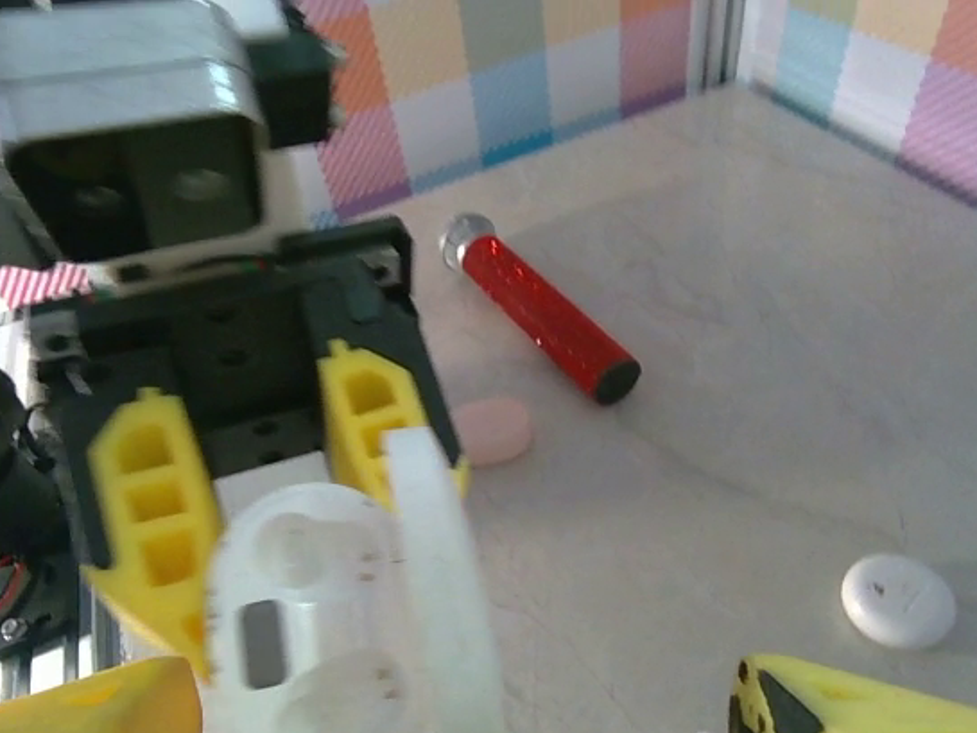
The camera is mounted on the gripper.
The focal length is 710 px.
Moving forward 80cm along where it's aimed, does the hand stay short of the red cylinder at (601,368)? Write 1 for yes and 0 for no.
0
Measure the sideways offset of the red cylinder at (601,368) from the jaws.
Right by 9.5cm
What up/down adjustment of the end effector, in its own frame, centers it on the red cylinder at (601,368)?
Down by 9.6cm
